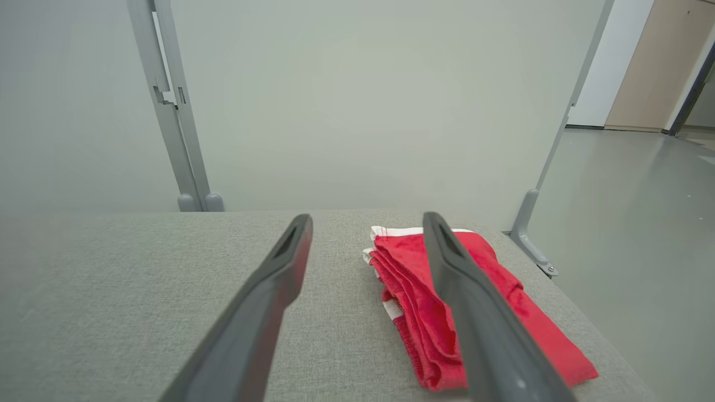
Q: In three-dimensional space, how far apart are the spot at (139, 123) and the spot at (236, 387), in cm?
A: about 76.0 cm
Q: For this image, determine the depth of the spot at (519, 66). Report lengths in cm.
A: about 67.2 cm
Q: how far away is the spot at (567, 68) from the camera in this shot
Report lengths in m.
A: about 0.691 m
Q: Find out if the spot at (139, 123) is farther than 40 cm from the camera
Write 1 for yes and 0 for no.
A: 1
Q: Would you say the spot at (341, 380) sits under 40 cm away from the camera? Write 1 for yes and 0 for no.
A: 1
